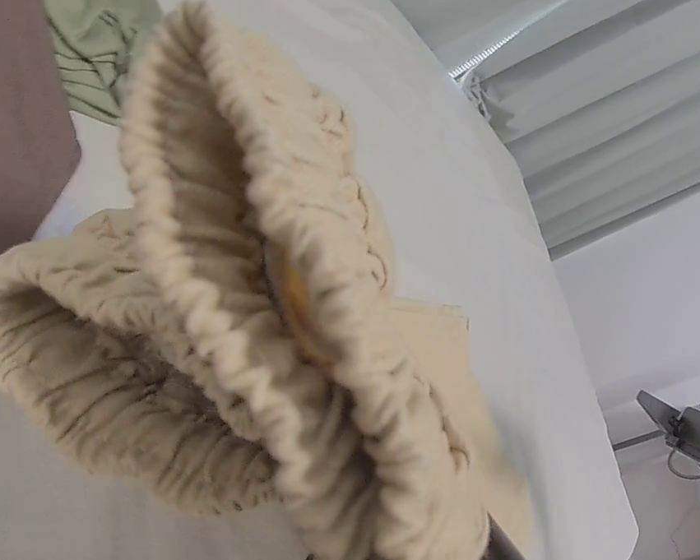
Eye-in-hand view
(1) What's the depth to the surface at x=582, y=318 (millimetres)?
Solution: Roughly 2060 millimetres from the viewpoint.
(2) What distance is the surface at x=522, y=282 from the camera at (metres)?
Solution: Close to 0.851 metres.
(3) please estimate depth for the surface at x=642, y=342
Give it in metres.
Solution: 1.849 metres from the camera.
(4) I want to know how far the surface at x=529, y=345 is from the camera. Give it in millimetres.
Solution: Roughly 702 millimetres.
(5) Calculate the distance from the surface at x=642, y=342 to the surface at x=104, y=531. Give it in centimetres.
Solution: Just about 233.4 centimetres.
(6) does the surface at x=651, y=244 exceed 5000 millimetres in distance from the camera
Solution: No
